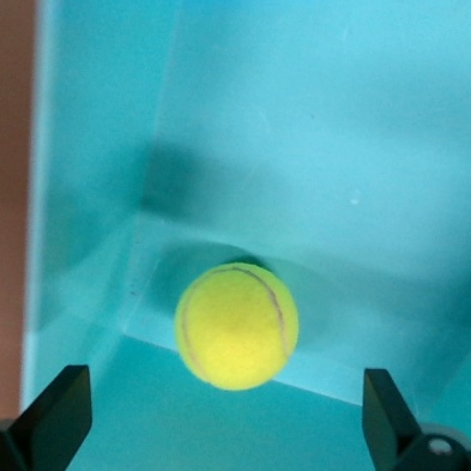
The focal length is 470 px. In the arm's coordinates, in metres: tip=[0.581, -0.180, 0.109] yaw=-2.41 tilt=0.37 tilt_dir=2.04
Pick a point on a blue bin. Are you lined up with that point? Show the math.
Blue bin: pixel (379, 136)
Spot straight below the gripper: (259, 229)
Offset right in the picture ≈ 0.059 m
Offset up in the picture ≈ 0.056 m
Picture right, in the arm's axes = (cos(yaw), sin(yaw)) = (cos(-2.41), sin(-2.41)) = (-0.744, -0.668)
Picture up, in the arm's axes = (-sin(yaw), cos(yaw)) = (0.668, -0.744)
Move = offset right × picture right + offset up × picture up = 0.059 × (-0.744, -0.668) + 0.056 × (0.668, -0.744) = (-0.006, -0.081) m
Goal = tip + move = (0.581, -0.180) + (-0.006, -0.081) = (0.575, -0.261) m
Distance to move = √((-0.006)² + (-0.081)²) = 0.081 m
Lined up (within 0.02 m)? 0.081 ≥ 0.02, so no
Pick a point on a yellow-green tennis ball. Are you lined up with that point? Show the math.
Yellow-green tennis ball: pixel (235, 324)
Spot straight below the gripper: (259, 229)
Offset right in the picture ≈ -0.007 m
Offset up in the picture ≈ -0.027 m
Picture right, in the arm's axes = (cos(yaw), sin(yaw)) = (cos(-2.41), sin(-2.41)) = (-0.744, -0.668)
Picture up, in the arm's axes = (-sin(yaw), cos(yaw)) = (0.668, -0.744)
Move = offset right × picture right + offset up × picture up = -0.007 × (-0.744, -0.668) + (-0.027) × (0.668, -0.744) = (-0.013, 0.025) m
Goal = tip + move = (0.581, -0.180) + (-0.013, 0.025) = (0.568, -0.155) m
Distance to move = √((-0.013)² + 0.025²) = 0.028 m
Lined up (within 0.02 m)? 0.028 ≥ 0.02, so no
